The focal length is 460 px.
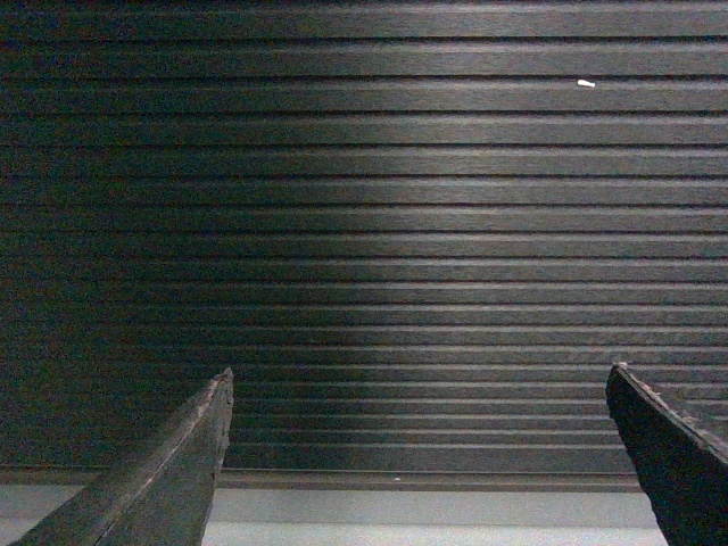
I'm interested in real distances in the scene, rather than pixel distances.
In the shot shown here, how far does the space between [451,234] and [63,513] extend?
0.32 metres

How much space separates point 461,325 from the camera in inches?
15.76

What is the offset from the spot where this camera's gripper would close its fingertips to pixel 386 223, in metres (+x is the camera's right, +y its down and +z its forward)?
(0.001, -0.068, 0.252)

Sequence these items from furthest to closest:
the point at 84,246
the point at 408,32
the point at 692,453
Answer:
the point at 84,246 > the point at 408,32 > the point at 692,453

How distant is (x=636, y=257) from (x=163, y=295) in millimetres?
393

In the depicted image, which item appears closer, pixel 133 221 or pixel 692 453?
pixel 692 453

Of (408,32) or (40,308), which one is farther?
(40,308)

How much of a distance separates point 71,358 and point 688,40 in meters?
0.54

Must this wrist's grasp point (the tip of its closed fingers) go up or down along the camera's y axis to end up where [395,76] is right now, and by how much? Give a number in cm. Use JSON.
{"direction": "up", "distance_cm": 15.9}

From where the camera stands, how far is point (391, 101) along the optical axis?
0.31 metres

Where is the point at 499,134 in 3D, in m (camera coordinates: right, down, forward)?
(0.089, -0.103, 0.320)

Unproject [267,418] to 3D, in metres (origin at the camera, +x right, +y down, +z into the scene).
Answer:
(-0.103, 0.134, 0.451)

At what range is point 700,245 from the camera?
1.194ft

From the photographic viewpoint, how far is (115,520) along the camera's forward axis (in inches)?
2.47

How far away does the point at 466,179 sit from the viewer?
1.107ft

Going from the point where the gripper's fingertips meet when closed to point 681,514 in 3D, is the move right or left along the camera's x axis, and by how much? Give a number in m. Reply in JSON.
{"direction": "right", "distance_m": 0.043}

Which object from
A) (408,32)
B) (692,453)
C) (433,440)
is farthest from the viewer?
(433,440)

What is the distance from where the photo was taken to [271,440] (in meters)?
0.47

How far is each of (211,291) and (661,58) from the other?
36.9 cm

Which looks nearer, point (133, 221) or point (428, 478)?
point (133, 221)

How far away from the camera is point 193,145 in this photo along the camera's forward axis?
32.7 cm

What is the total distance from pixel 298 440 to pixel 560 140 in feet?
1.19

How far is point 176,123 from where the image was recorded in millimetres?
319

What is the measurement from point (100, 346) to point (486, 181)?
1.174 ft

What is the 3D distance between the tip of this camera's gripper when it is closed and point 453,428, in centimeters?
38.5

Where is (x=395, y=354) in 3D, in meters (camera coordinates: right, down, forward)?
(0.020, 0.065, 0.413)

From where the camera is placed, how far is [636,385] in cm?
8.9
